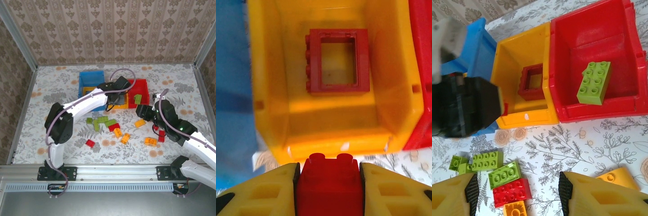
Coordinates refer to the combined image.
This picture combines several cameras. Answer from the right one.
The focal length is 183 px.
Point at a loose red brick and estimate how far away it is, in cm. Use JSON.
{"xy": [511, 192], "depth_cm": 29.9}
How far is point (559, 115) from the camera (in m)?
0.284
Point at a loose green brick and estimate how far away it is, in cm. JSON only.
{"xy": [504, 174], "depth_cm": 33.0}
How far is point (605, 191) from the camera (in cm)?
7.0
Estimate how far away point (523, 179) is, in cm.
29.9
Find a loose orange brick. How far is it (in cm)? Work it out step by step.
Pixel: (516, 214)
Edges: (503, 215), (526, 211)
Apparent size = sqrt((526 - 503)^2 + (215 - 211)^2) = 23 px
Real size: about 3.4 cm
Distance from the camera = focal length * real size / apparent size = 183 * 3.4 / 23 = 27.1 cm
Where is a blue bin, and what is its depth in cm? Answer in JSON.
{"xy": [477, 46], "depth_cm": 36.2}
